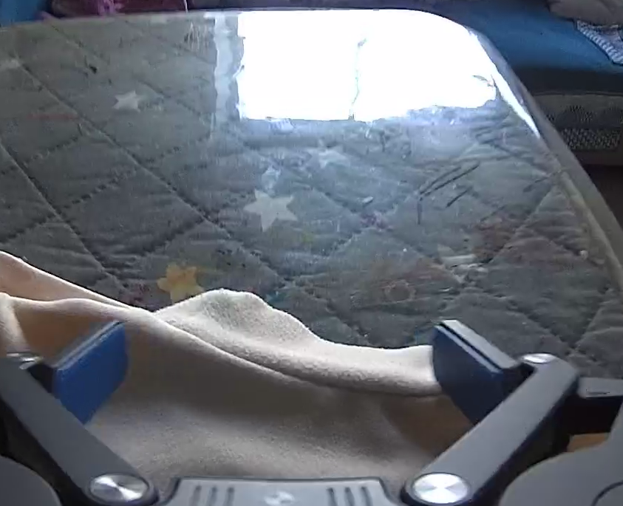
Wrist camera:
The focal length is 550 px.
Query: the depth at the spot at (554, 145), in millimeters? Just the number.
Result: 319
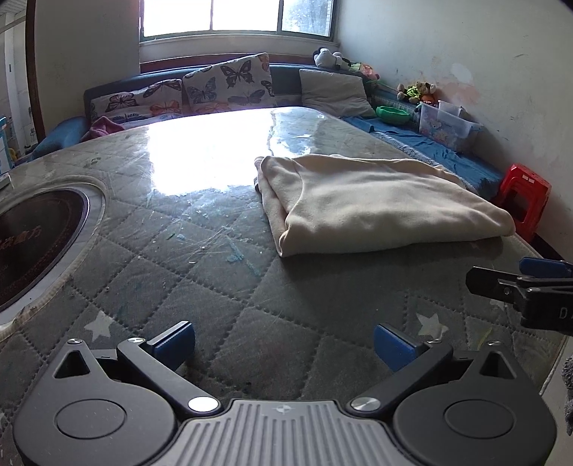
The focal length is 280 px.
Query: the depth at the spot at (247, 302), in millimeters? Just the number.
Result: 177
